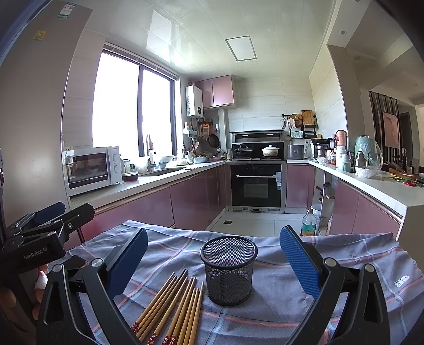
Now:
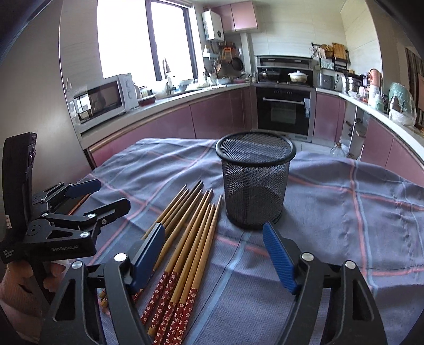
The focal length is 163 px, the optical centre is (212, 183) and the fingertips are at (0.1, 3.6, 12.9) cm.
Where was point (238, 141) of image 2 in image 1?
[215, 244]
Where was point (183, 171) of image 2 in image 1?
[169, 260]
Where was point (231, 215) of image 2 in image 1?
[212, 297]
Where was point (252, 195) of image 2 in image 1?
[227, 284]
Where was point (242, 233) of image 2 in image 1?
[221, 309]
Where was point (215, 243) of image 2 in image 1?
[202, 316]
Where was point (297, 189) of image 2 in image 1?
[263, 272]
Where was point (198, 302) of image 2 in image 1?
out of view
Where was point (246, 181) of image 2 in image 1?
[222, 276]
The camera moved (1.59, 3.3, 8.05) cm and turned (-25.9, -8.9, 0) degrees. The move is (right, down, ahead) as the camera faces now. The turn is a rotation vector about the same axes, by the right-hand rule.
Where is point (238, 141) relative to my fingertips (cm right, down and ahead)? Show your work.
Match in image 1: (215, 244)
Lens distortion: too large to triangulate
Depth by eye: about 20.1 cm
Right of the camera: about 3.3 cm
Down from the camera: about -5.3 cm
From the fingertips = (right, down, depth) - fingertips = (3.3, -5.3, 20.1) - (0.1, 3.6, 12.9) = (3.2, -8.9, 7.2) cm
If I closed now, would that point be between the fingertips? no
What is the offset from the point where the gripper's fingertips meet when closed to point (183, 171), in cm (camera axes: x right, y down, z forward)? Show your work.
Match in image 1: (169, 260)
Lens distortion: too large to triangulate
Depth by eye: about 31.4 cm
Right of the camera: about -5.8 cm
Down from the camera: about -2.4 cm
From the fingertips = (right, down, depth) - fingertips = (-5.8, -2.4, 31.4) - (0.1, 3.6, 12.9) = (-5.9, -6.0, 18.5) cm
If I closed now, would that point be between the fingertips? no
